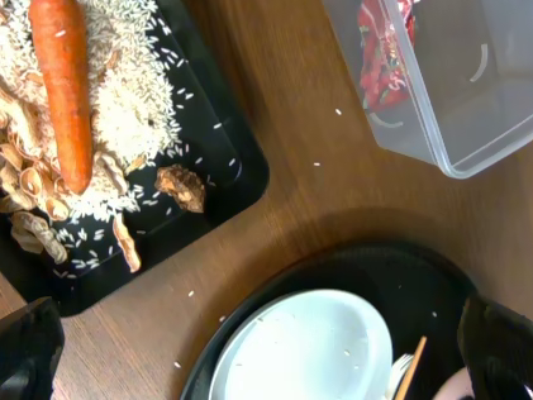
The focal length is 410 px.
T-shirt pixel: Not in this picture
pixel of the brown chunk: (180,185)
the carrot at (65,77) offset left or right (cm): left by 12.7
